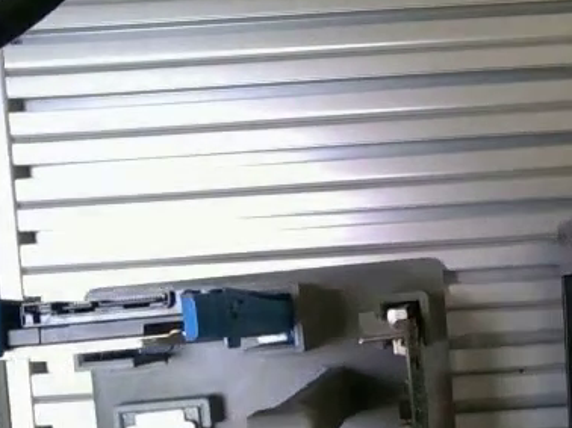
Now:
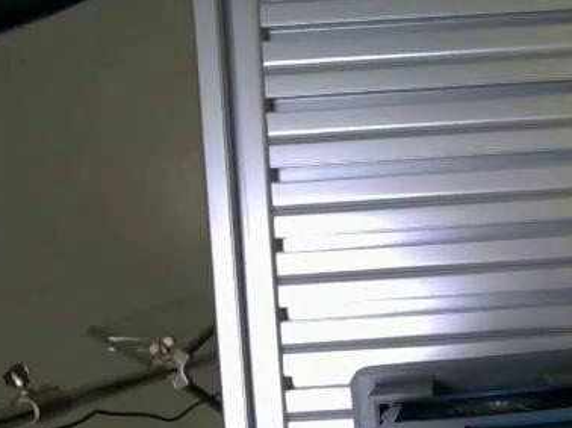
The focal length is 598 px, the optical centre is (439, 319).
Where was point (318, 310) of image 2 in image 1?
[60, 234]
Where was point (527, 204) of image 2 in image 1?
[254, 133]
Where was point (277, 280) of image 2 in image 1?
[23, 206]
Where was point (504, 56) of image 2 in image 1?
out of view
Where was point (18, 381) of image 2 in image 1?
out of view
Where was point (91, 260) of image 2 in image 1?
hidden
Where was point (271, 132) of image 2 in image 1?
[13, 64]
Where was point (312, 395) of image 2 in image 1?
hidden
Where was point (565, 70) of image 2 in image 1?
[289, 5]
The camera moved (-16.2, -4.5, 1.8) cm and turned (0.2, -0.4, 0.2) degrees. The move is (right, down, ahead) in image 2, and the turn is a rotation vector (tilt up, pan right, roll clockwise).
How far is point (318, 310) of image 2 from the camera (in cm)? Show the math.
Same point in image 1: (60, 234)
Lens distortion: small
Without the rotation = (60, 234) rotated by (-0.2, 0.4, -0.2) degrees = (66, 238)
Parallax in x = 66 − 318 = -252 px
Pixels from centre = 66 − 439 = -373 px
Depth = (focal length × move right − pixels from centre × move ahead) / parallax = (598 × (-16.2) − (-373) × 1.8) / (-252) = (-9687.6 − (-671.4)) / (-252) = -9016.2 / (-252) = 35.8 cm
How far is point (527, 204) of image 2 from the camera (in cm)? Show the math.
Same point in image 1: (254, 133)
Lens distortion: small
Without the rotation = (254, 133) rotated by (-0.2, 0.4, -0.2) degrees = (258, 136)
Parallax in x = 258 − 527 = -269 px
Pixels from centre = 258 − 439 = -181 px
Depth = (focal length × move right − pixels from centre × move ahead) / parallax = (598 × (-16.2) − (-181) × 1.8) / (-269) = (-9687.6 − (-325.8)) / (-269) = -9361.8 / (-269) = 34.8 cm
